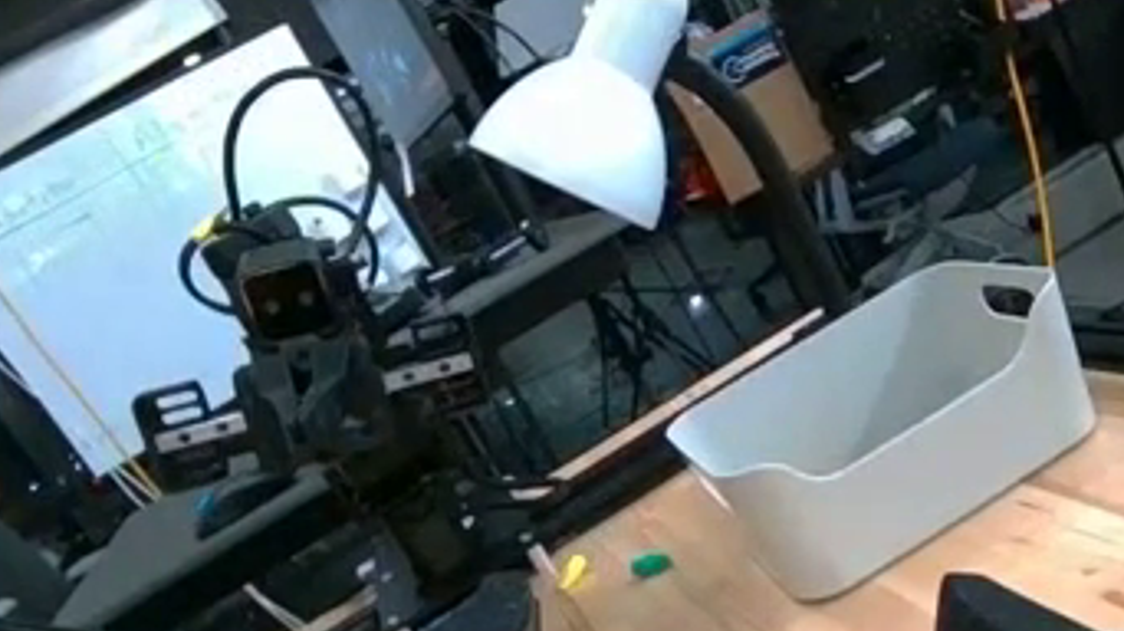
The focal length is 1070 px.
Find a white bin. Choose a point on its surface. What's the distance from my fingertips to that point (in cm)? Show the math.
Where the fingertips would meet: pixel (758, 618), depth: about 10.9 cm
White bin: pixel (987, 389), depth: about 50.1 cm
Forward = object depth - fingertip depth = 50.1 - 10.9 = 39.2 cm
Right of the fingertips: about 14.6 cm
Down from the fingertips: about -4.1 cm
Total distance = sqrt(forward^2 + right^2 + down^2) = sqrt(39.2^2 + 14.6^2 + (-4.1)^2) = 42.0 cm
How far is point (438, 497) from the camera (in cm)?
74.7
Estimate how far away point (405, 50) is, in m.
1.188
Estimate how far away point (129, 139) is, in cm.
311.3
